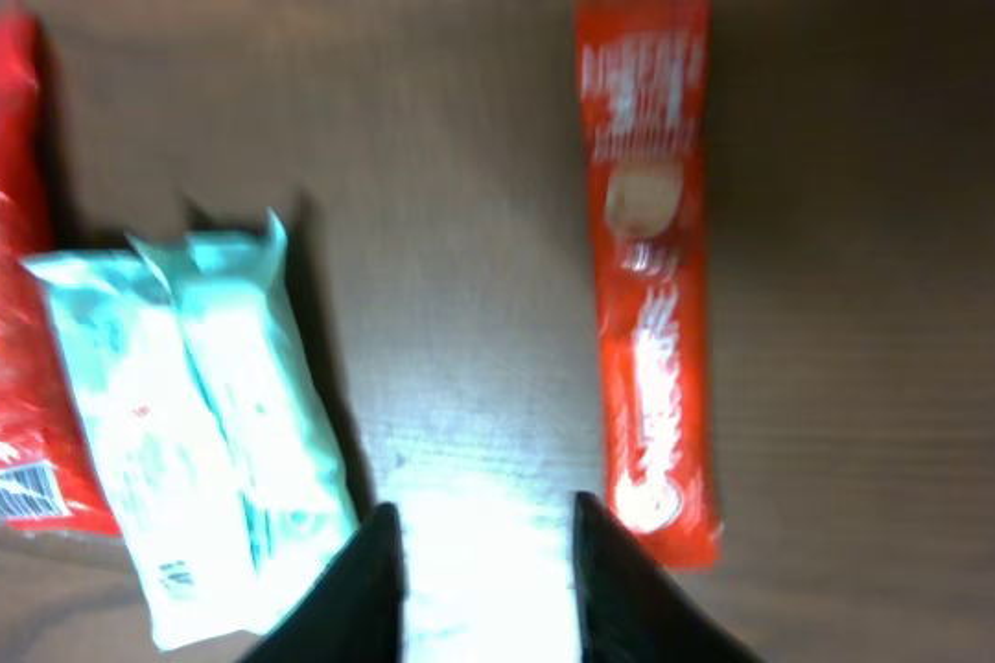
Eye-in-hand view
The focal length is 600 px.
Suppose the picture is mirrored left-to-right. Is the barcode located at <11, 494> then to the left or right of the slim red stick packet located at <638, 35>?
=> right
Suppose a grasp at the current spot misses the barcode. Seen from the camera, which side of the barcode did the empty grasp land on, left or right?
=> right
